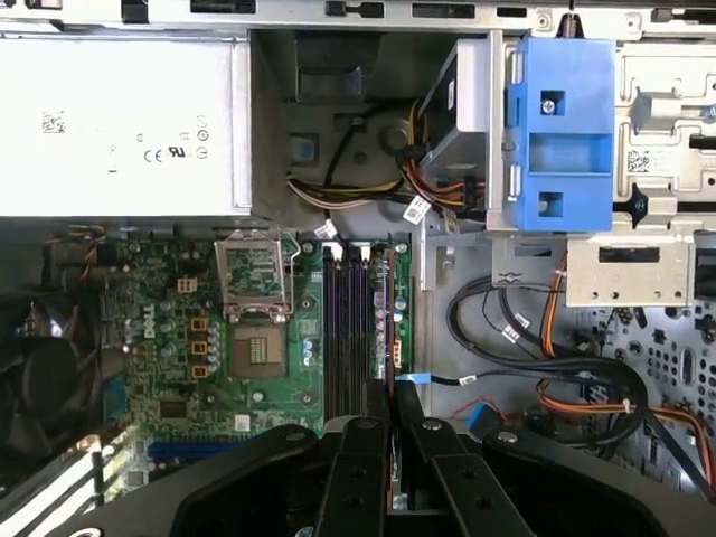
Would you say pixel (210,137) sits under 400 mm away from the camera? Answer: yes
Range to pixel (636,76) in mm? Answer: 199
From where this photo was taken, how far away is pixel (132,206) in mm? Answer: 195
Ranking pixel (346,385) and pixel (570,210) by distance from the camera, which comes out farther? Answer: pixel (346,385)
What distance separates pixel (508,124) from the camera in mm? Answer: 196
